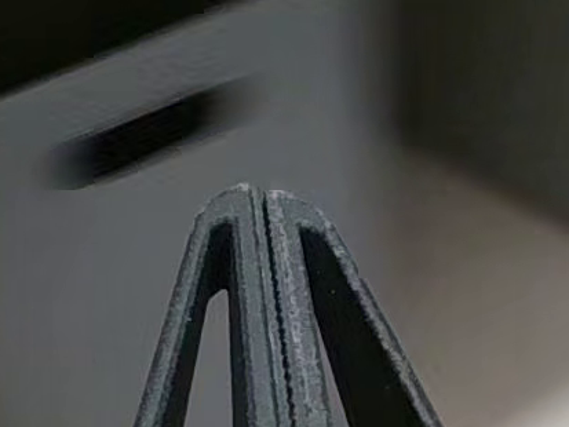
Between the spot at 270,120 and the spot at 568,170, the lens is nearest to the spot at 270,120.
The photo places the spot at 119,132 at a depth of 353 millimetres.
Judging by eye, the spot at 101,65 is 337 millimetres from the camera.
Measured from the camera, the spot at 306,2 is 387 millimetres away.
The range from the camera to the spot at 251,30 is 374 millimetres.
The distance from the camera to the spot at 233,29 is 368 millimetres.
